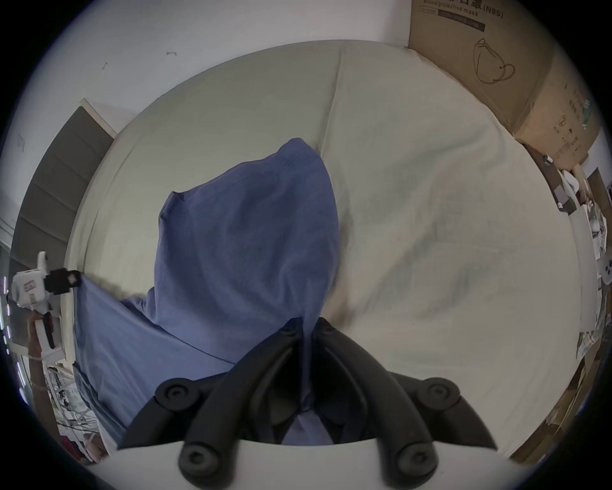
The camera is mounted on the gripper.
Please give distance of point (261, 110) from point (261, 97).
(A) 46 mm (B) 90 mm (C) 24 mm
(A) 46 mm
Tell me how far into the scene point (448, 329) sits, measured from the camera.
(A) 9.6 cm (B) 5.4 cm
(A) 9.6 cm
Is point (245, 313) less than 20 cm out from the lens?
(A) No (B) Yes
(B) Yes
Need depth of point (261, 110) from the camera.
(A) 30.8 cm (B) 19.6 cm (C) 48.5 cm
(B) 19.6 cm
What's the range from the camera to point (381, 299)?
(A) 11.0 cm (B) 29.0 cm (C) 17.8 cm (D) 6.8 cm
(A) 11.0 cm
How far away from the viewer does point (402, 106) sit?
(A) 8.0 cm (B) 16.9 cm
(B) 16.9 cm
